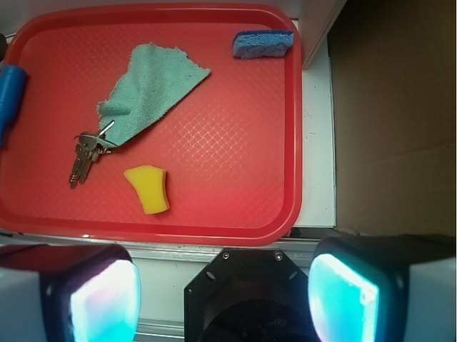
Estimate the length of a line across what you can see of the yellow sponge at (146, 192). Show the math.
Real size ≈ 5.5 cm
Endpoints: (144, 165), (149, 214)
Apparent size = √((149 − 144)² + (214 − 165)²) = 49 px
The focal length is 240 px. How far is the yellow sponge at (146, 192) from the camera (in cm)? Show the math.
Distance from the camera = focal length × real size ÷ apparent size = 240 × 5.5 ÷ 49 = 26.9 cm
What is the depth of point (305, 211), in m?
0.291
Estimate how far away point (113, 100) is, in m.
0.292
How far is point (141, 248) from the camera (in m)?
0.290
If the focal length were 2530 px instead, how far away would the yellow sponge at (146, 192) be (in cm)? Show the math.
Distance from the camera = focal length × real size ÷ apparent size = 2530 × 5.5 ÷ 49 = 284.0 cm
